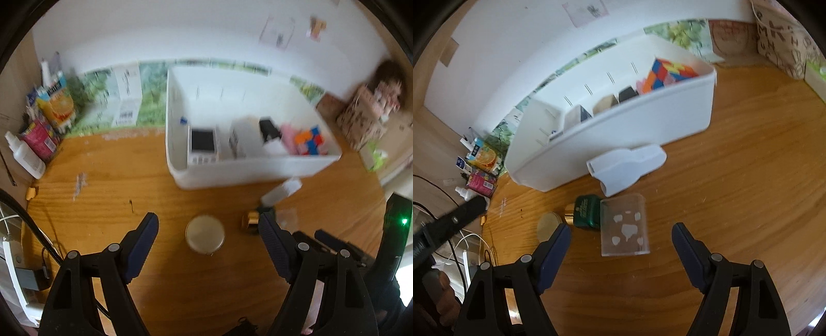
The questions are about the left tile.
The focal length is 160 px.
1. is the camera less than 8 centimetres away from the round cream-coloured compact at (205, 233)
no
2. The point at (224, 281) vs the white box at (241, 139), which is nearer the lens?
the point at (224, 281)
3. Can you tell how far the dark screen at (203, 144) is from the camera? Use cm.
25.3 centimetres
